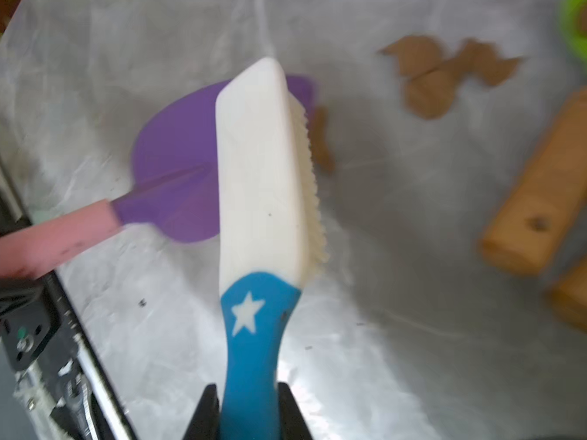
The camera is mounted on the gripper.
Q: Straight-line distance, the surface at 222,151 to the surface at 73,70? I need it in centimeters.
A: 28.4 cm or so.
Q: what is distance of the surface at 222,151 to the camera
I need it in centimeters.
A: Looks like 11.9 cm.
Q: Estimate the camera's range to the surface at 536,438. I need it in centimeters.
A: Looks like 14.7 cm.
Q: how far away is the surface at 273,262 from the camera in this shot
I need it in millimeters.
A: It's about 91 mm away.
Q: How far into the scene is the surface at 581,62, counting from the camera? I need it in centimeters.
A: The camera is 16.8 cm from the surface at 581,62.
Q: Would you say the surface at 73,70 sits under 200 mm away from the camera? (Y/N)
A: N.
